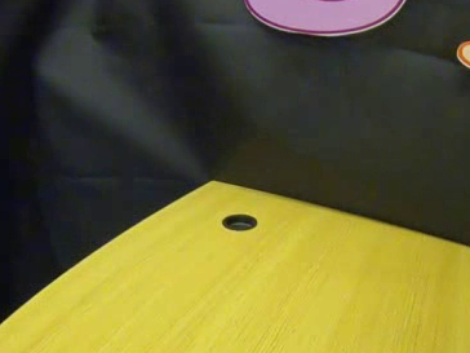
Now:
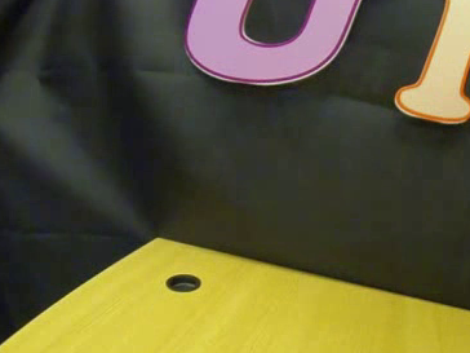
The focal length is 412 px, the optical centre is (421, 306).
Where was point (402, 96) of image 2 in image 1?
[464, 50]
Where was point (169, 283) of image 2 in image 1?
[225, 223]
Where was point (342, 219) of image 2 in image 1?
[401, 167]
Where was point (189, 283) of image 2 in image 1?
[245, 223]
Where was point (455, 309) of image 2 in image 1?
out of view
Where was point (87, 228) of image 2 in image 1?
[140, 171]
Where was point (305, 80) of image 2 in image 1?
[367, 33]
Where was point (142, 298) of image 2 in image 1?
[197, 236]
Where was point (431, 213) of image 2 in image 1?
out of view
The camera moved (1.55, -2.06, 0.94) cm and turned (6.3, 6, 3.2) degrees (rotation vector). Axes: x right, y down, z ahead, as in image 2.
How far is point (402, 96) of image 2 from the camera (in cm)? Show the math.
Same point in image 1: (464, 50)
Lens distortion: too large to triangulate
Depth ≈ 53.1 cm
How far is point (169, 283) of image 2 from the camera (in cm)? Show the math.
Same point in image 1: (225, 223)
Lens distortion: too large to triangulate
Depth ≈ 54.2 cm
